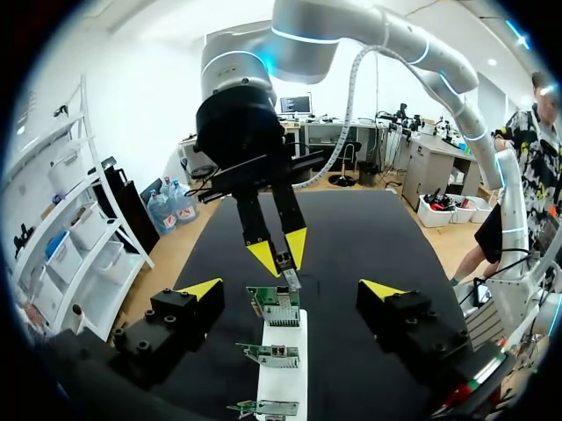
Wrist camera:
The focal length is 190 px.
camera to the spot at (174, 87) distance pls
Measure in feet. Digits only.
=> 6.1
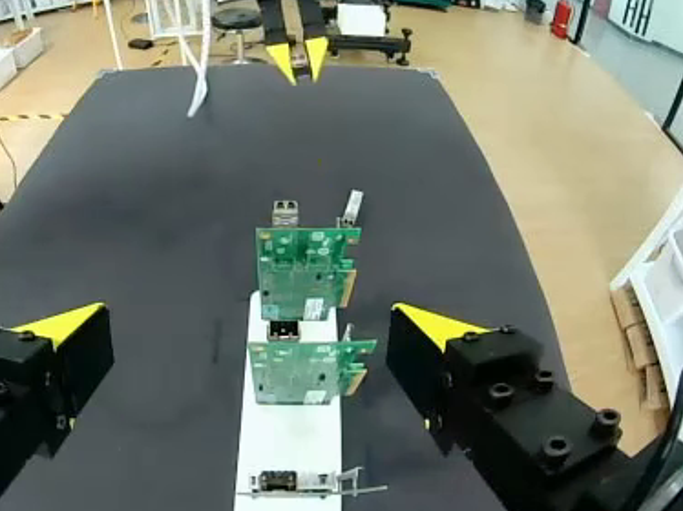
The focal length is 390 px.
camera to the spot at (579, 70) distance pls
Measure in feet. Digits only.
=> 9.0
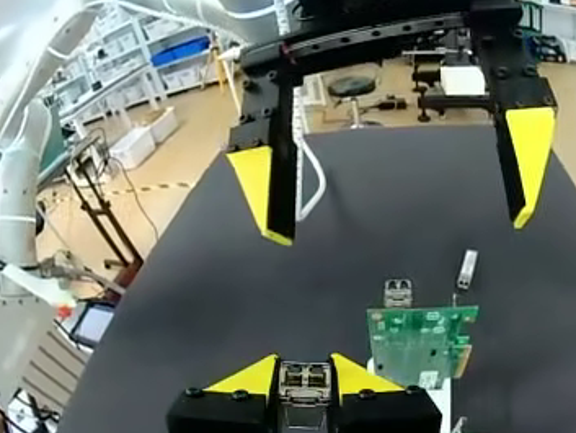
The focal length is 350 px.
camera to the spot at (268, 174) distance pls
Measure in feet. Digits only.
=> 0.4
